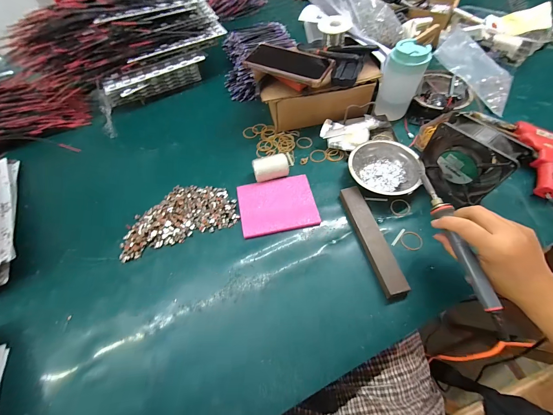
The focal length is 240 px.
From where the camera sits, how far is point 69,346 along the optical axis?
13.78 inches

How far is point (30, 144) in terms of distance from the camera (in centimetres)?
56.0

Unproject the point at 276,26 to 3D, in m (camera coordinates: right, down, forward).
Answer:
(0.001, -0.548, 0.733)

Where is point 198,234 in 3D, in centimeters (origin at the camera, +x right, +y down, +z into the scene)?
(-13.9, 4.8, 43.3)

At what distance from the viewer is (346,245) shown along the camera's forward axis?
0.41 meters

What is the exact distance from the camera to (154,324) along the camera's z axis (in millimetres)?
358

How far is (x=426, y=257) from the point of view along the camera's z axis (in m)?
0.39

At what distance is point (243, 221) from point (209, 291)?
127 mm

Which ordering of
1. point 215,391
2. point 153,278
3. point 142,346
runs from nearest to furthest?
point 215,391
point 142,346
point 153,278

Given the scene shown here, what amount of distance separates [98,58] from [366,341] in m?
0.77

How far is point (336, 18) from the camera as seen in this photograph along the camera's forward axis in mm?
488

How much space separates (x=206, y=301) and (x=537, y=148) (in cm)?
64.8

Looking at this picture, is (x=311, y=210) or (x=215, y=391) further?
(x=311, y=210)

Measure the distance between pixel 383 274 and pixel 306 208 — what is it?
0.530 feet

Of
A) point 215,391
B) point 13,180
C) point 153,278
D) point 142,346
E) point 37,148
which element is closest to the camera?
point 215,391

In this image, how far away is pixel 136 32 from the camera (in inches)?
21.53

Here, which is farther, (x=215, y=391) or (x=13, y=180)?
(x=13, y=180)

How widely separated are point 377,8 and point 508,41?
0.41 m

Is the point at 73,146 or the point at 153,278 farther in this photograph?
the point at 73,146

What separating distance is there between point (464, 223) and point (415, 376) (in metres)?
0.26

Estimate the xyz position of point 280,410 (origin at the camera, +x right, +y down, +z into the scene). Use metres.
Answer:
(0.005, 0.251, 0.300)

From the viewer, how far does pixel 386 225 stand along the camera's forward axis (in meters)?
0.42

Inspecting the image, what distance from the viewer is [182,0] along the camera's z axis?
54.9 centimetres
